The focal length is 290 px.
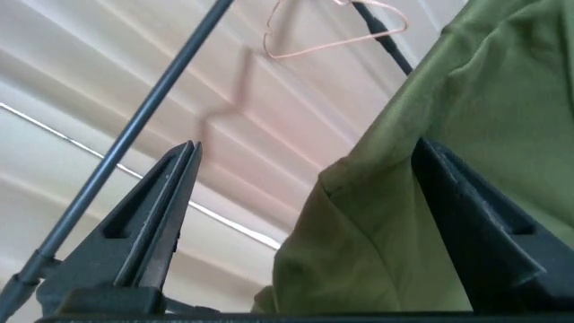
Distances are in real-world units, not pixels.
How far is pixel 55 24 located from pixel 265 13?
442 mm

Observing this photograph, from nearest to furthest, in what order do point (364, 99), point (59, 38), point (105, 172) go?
point (105, 172) < point (59, 38) < point (364, 99)

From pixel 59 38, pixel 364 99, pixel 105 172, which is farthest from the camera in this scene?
pixel 364 99

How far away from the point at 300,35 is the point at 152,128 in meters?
0.459

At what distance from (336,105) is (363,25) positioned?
0.260 meters

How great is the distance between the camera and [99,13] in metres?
0.574

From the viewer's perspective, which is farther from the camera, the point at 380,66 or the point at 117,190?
the point at 380,66

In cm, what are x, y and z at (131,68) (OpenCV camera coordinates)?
(-29.8, -18.0, 58.5)

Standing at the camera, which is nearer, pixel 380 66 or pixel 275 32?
pixel 275 32

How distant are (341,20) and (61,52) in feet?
2.298

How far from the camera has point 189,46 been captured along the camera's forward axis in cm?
48.0

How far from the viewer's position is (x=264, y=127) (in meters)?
0.808

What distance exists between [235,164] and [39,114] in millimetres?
400

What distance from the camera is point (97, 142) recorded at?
56.4cm

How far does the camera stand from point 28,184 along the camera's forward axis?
22.42 inches

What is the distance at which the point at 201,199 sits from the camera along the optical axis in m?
0.685

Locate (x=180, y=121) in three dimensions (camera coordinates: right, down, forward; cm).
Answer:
(-23.1, -8.6, 67.4)

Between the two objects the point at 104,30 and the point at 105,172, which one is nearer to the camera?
the point at 105,172

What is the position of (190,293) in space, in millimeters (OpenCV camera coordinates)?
(-228, 335, 732)

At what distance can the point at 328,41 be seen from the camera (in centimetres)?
86.5

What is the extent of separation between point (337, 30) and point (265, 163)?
0.453m

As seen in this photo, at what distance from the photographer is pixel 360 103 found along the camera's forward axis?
968mm

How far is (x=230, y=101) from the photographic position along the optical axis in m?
0.748
